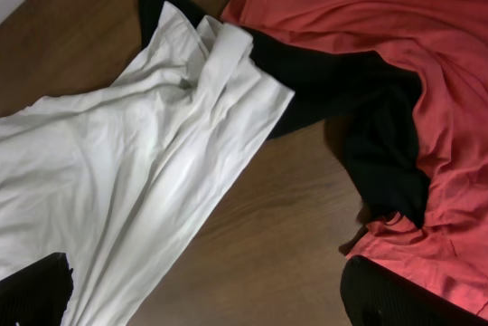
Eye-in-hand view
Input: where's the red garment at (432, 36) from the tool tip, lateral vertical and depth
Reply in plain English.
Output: 212 millimeters right, 65 millimeters up and 229 millimeters forward, gripper frame.
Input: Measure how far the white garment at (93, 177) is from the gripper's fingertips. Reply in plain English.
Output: That's about 365 millimeters.
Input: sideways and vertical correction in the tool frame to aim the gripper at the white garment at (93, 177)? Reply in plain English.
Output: The alignment correction needed for the white garment at (93, 177) in the gripper's own frame is 164 millimeters left and 124 millimeters down.
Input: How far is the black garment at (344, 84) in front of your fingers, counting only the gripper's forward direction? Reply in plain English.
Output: Roughly 239 millimeters.
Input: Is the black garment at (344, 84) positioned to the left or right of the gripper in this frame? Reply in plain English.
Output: Pretty sure it's right.
